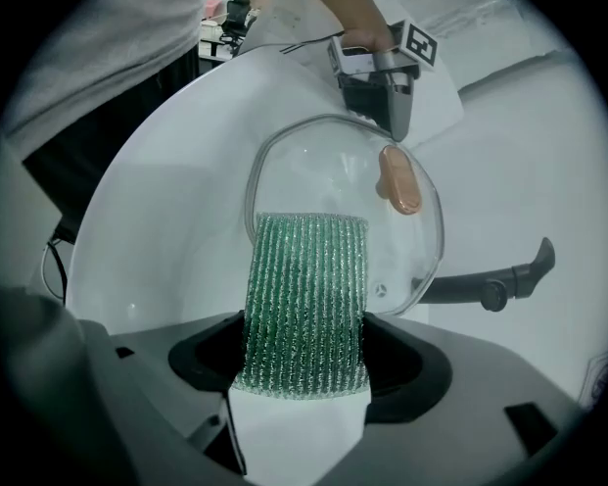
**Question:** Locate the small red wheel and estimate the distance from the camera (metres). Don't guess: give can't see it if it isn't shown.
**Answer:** can't see it

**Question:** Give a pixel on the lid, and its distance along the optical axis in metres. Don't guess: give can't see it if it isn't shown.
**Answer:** 320,176, 0.219 m

